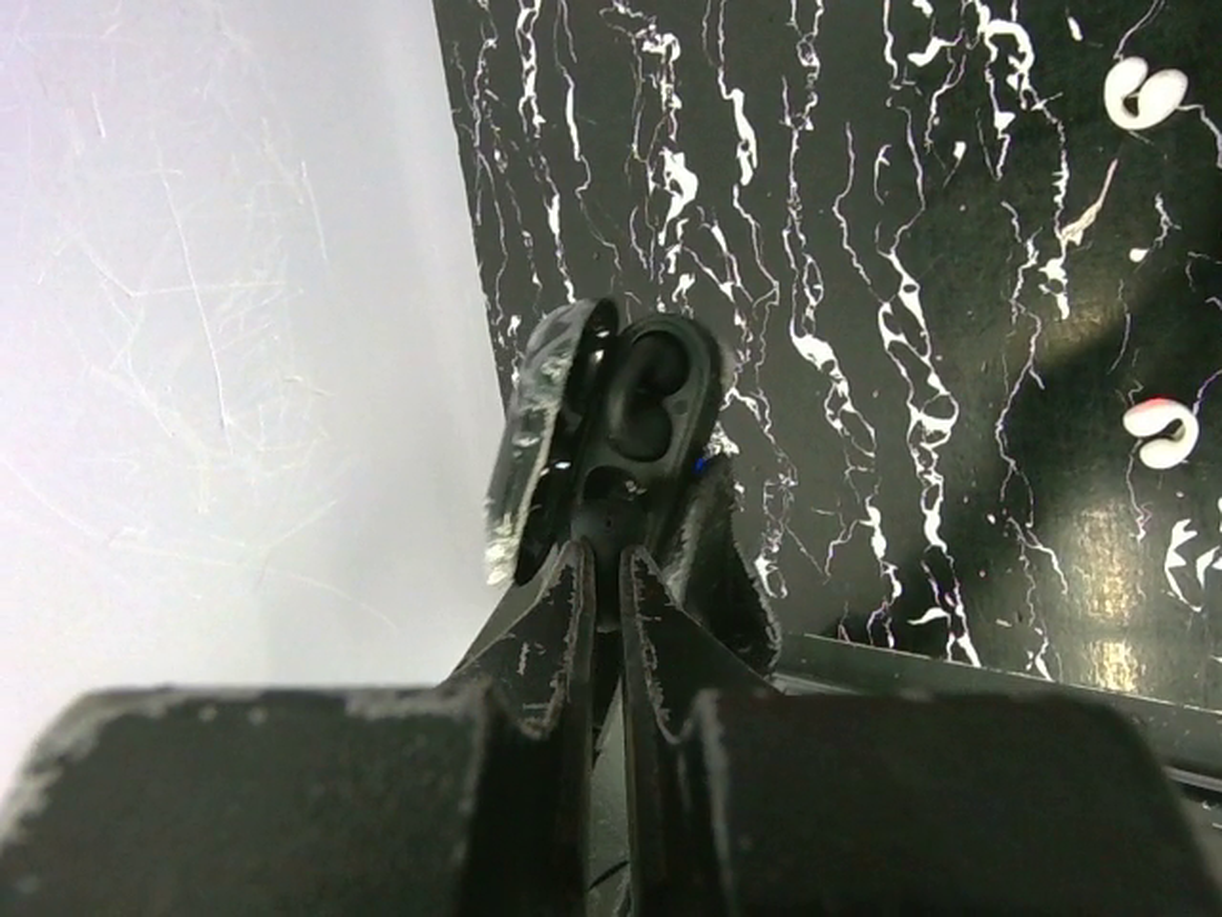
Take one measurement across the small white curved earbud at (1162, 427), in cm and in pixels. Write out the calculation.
Actual size ≈ 2.6 cm
Edge pixels: (1150, 402), (1179, 460)
Apparent size = √((1179 − 1150)² + (460 − 402)²) = 65 px
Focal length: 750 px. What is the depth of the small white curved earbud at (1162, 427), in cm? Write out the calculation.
Distance = focal length × actual size / apparent size = 750 × 2.6 / 65 = 30.0 cm
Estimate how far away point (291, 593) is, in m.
0.587
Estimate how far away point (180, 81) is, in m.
0.527
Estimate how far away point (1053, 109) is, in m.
0.313
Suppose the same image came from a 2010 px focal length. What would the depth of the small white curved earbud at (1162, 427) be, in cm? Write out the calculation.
Distance = focal length × actual size / apparent size = 2010 × 2.6 / 65 = 80.4 cm
